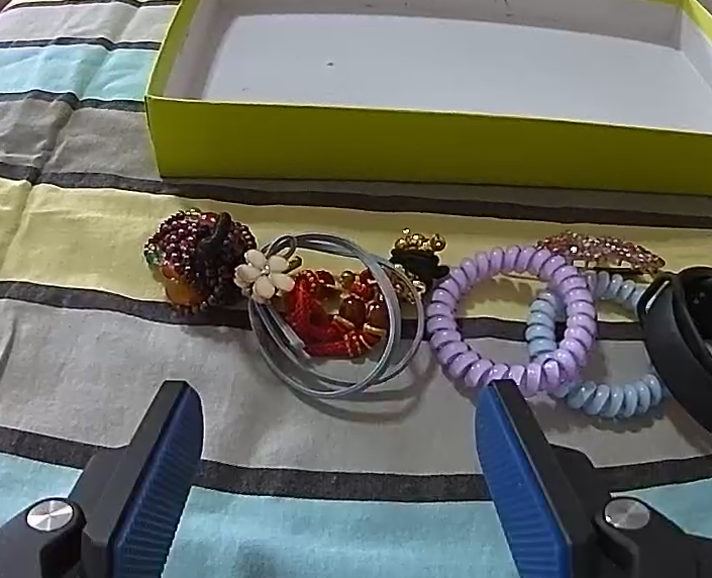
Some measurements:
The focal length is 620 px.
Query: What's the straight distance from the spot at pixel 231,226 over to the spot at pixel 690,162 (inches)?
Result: 6.9 inches
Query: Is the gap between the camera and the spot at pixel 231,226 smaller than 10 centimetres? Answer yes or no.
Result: no
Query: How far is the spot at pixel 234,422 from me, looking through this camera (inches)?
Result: 6.4 inches
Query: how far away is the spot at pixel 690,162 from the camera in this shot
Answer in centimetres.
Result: 21.7 centimetres
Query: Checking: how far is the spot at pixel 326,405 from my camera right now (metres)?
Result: 0.168 metres
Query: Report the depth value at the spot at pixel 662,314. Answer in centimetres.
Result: 16.9 centimetres
